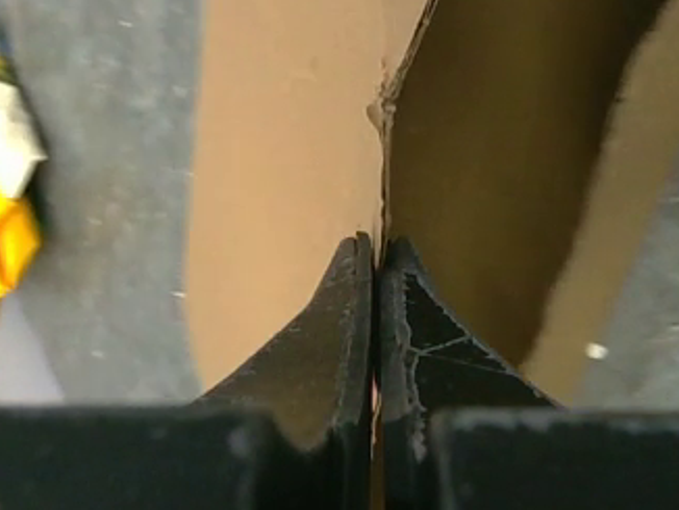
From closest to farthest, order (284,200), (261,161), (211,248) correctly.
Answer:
1. (284,200)
2. (261,161)
3. (211,248)

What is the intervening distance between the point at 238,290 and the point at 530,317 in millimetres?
130

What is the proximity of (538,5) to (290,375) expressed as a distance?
0.130 metres

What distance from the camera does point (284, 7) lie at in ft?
0.845

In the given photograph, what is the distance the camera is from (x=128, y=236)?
0.614 meters

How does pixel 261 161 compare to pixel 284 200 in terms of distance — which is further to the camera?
pixel 261 161

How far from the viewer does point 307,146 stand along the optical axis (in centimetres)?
25.2

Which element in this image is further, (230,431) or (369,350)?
(369,350)

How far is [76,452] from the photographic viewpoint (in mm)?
35

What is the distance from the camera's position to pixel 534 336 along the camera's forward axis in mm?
276

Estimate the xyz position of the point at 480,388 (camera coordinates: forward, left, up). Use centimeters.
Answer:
(8.3, -1.4, -1.3)

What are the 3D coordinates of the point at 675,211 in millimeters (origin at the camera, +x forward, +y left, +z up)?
(266, -113, 15)

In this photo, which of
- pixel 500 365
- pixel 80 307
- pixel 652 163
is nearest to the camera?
pixel 500 365

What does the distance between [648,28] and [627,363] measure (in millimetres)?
139

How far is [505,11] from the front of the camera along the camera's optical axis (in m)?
0.179

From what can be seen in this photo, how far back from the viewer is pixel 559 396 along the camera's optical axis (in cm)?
32.0

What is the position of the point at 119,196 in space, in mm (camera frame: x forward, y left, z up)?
(608, 161, 44)

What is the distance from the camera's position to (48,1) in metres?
0.607

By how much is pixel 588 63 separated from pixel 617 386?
0.149 metres

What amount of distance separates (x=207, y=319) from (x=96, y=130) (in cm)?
26.6

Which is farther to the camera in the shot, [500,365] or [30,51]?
[30,51]

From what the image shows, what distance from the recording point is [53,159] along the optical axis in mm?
690
